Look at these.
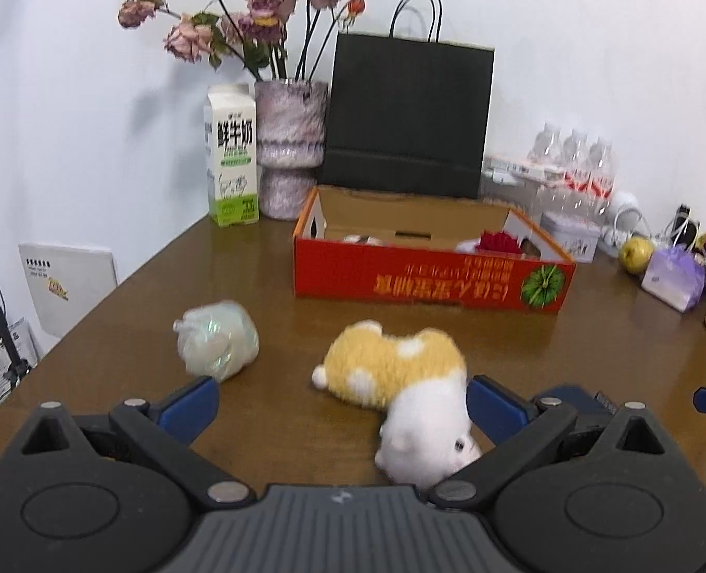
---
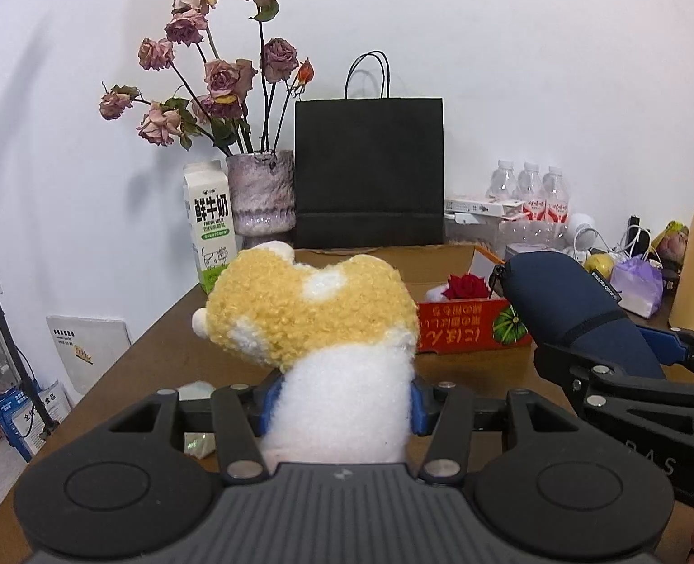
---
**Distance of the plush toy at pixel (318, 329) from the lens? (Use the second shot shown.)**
approx. 12.7 cm

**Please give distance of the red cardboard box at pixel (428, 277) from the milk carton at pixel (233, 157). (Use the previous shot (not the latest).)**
approx. 37.2 cm

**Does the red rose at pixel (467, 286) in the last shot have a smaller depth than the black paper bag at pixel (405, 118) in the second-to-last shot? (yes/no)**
yes

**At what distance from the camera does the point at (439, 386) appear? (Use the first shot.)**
approx. 24.4 cm

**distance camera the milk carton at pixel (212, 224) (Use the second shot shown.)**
approx. 54.5 cm

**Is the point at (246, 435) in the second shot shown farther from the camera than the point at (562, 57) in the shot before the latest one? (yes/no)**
no

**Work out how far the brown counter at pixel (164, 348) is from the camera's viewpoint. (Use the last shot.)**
approx. 40.6 cm

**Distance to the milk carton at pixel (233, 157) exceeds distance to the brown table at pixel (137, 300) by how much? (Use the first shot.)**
approx. 18.1 cm

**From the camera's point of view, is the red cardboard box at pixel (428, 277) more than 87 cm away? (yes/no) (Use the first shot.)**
no

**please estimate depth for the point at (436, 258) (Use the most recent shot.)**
approx. 57.2 cm

